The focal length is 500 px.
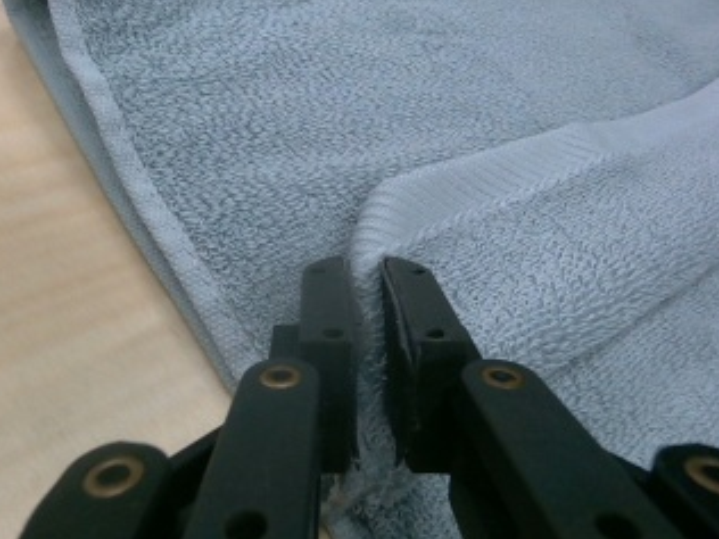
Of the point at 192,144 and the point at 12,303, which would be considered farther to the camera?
the point at 192,144

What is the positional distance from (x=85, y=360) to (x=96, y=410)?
0.011 meters

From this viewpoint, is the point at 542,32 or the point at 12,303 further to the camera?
the point at 542,32

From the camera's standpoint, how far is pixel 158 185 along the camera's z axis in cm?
11.1

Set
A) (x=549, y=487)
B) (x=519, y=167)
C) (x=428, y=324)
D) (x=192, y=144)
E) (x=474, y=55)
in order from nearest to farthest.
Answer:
(x=549, y=487)
(x=428, y=324)
(x=192, y=144)
(x=519, y=167)
(x=474, y=55)

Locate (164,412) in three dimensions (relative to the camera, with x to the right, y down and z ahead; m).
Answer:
(-0.040, 0.029, 0.098)

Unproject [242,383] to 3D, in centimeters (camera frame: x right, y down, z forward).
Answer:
(-1.7, 1.6, 6.8)

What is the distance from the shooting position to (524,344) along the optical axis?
4.63 inches

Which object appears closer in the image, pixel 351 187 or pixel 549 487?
pixel 549 487

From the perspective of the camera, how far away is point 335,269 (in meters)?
0.102

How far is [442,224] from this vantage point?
139 millimetres

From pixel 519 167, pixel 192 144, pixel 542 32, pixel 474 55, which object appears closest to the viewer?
pixel 192 144

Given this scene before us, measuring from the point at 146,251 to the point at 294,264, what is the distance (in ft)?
0.108

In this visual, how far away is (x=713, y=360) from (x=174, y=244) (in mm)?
152

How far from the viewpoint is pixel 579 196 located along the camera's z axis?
17.3 centimetres

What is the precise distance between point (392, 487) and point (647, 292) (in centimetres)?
10.5

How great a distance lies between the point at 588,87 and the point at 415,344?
0.197 metres

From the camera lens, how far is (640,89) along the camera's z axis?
0.785ft

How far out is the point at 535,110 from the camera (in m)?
0.203

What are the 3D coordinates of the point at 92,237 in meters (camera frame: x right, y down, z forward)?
(-0.063, -0.007, 0.110)

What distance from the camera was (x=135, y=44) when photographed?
0.140m

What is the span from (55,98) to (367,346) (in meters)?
0.099

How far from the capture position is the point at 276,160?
0.437 ft
